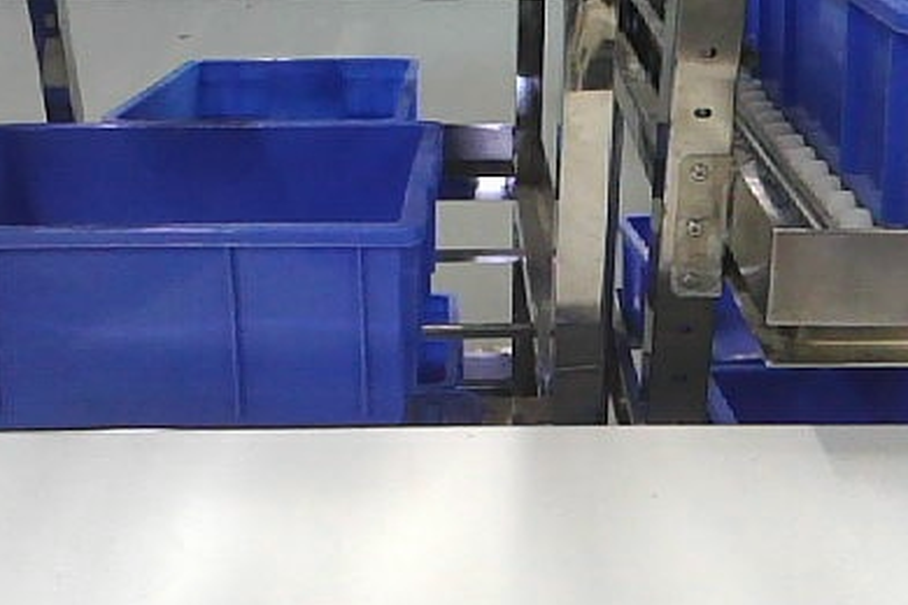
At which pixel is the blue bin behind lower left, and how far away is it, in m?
(261, 87), 1.616 m
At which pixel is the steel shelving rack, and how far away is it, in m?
(802, 292), 0.772 m
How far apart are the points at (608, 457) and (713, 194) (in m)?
0.21
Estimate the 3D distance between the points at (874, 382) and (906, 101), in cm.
71.1
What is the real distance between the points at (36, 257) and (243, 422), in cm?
20.7
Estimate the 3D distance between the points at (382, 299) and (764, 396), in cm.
64.9
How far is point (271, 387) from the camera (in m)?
0.91
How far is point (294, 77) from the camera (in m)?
1.61
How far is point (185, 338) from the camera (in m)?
0.90
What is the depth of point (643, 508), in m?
0.78
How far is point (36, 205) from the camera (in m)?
1.22
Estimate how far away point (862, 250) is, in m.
0.77
